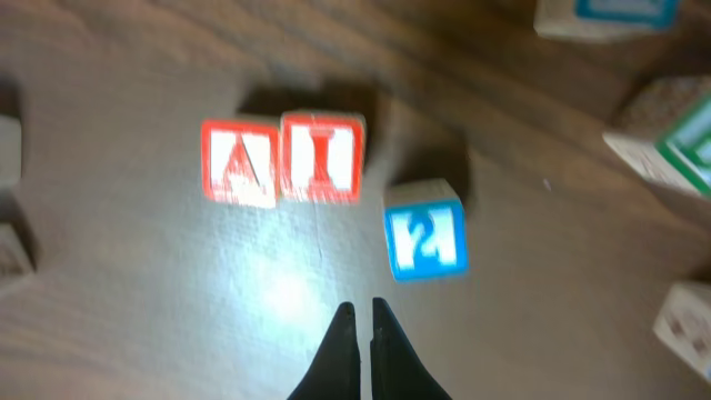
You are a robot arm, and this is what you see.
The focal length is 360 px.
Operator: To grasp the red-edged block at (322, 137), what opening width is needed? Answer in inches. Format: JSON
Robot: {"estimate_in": 1.2}
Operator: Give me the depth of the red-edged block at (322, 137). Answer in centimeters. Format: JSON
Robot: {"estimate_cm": 12.9}
